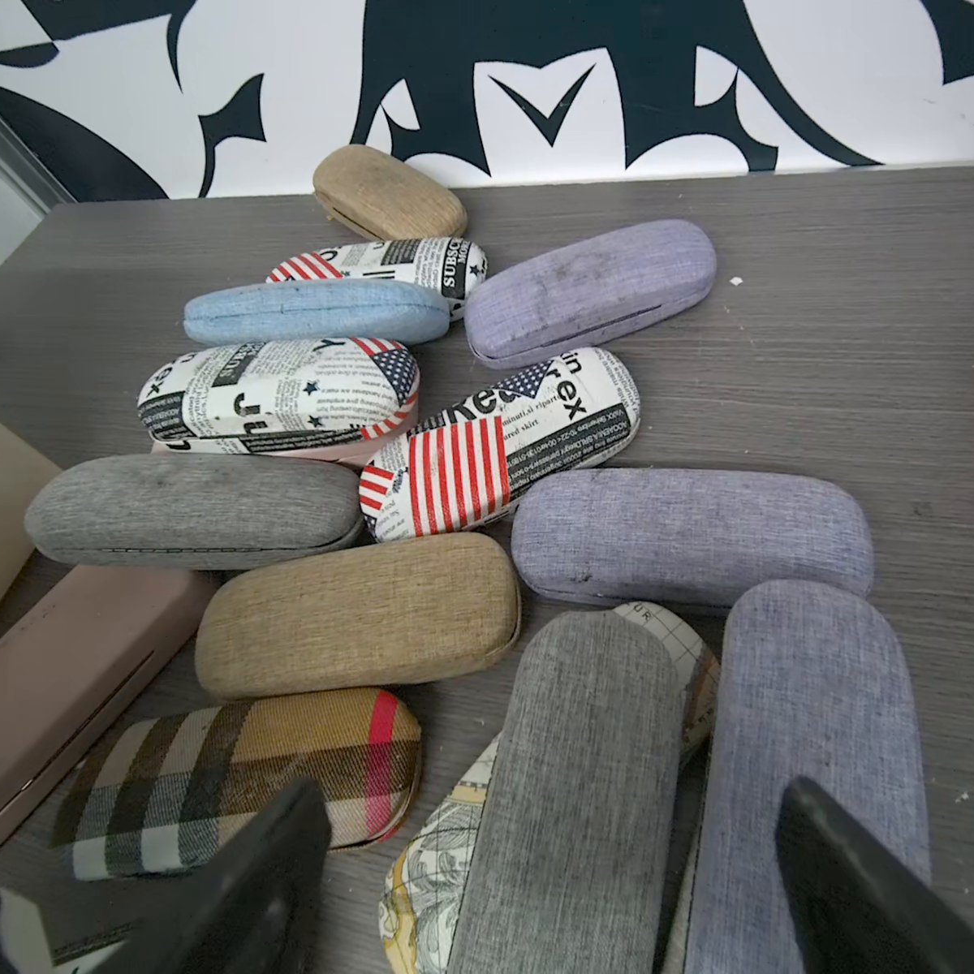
**Question:** quick one: does the lilac fabric case at <606, 286> move right or left to get to the grey case at <217, 512>?
**Answer:** Left.

**Question:** For the plaid case at <168, 789> and the pink case at <38, 698>, which is closer to the gripper's fingertips?
**Answer:** The plaid case.

